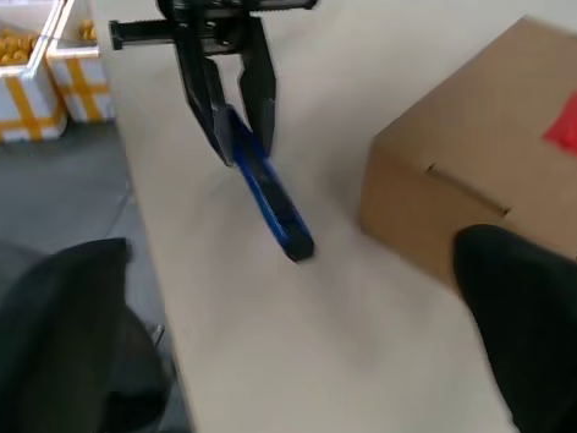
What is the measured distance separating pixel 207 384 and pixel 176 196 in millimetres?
121

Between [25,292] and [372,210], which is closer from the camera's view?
[25,292]

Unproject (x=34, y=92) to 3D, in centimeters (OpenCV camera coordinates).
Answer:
(-61.9, -30.3, 114.6)

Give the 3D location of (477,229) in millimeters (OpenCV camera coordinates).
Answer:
(38, 3, 98)

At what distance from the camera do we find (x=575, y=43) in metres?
0.28

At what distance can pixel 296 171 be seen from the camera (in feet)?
1.01

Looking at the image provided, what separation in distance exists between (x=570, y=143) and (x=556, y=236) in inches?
2.33

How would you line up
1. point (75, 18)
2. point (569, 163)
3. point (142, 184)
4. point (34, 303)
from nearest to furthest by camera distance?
point (34, 303) → point (569, 163) → point (142, 184) → point (75, 18)

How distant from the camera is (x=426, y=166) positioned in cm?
21.7

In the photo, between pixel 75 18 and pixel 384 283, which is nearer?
pixel 384 283

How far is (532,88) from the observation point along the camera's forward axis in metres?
0.26

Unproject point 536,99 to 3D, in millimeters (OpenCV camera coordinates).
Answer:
(128, -60, 249)

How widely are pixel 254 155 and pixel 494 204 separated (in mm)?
115

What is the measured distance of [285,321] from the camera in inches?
9.81

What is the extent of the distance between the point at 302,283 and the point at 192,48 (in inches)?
5.32

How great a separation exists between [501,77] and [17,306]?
263mm

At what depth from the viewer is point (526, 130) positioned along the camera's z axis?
0.770 ft

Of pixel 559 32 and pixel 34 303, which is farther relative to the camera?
pixel 559 32

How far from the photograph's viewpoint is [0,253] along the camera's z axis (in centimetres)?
39.9

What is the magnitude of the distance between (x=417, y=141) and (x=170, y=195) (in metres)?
0.15

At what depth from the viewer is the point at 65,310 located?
0.07 meters

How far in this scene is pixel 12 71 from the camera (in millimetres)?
1115

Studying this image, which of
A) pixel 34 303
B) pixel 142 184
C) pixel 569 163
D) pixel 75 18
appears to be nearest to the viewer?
pixel 34 303
